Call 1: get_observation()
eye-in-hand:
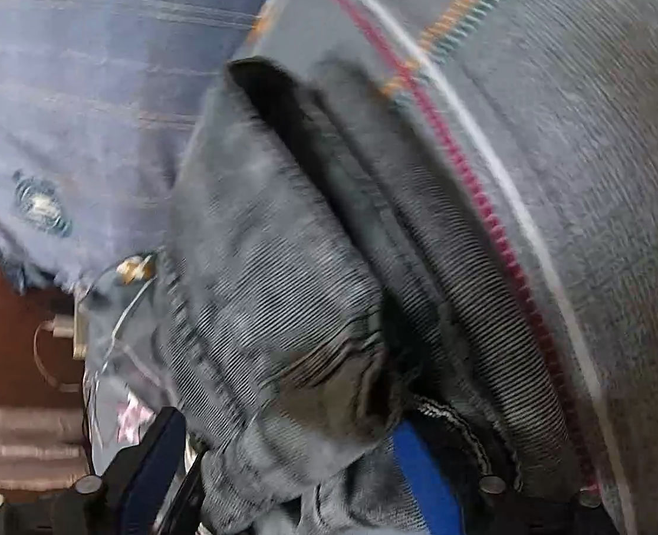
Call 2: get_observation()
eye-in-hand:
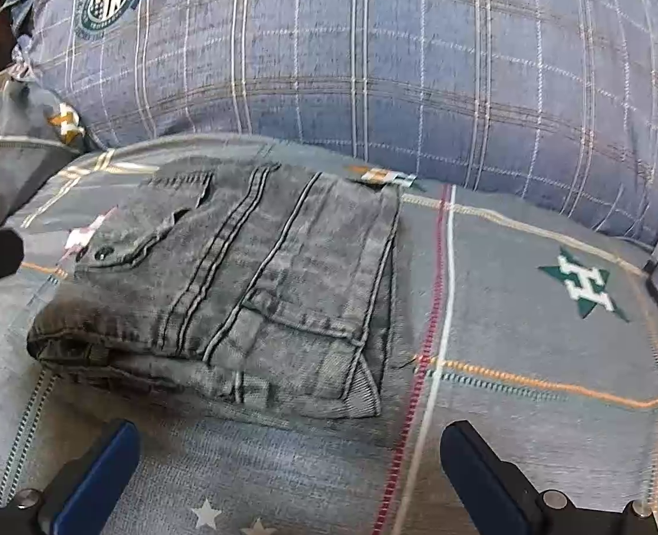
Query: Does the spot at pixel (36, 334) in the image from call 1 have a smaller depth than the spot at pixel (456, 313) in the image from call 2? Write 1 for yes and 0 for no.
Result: 0
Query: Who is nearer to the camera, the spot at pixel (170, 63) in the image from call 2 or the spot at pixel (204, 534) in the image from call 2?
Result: spot at pixel (204, 534) in the image from call 2
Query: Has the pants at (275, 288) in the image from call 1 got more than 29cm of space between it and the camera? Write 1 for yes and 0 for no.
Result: 0
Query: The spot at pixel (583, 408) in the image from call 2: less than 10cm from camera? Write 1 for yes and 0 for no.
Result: 0
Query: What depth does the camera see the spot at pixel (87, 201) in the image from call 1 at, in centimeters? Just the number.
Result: 54.5
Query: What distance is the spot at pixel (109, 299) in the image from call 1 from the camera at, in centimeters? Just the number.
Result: 57.7
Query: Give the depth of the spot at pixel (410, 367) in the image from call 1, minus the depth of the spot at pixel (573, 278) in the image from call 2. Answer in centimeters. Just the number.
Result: -23.2
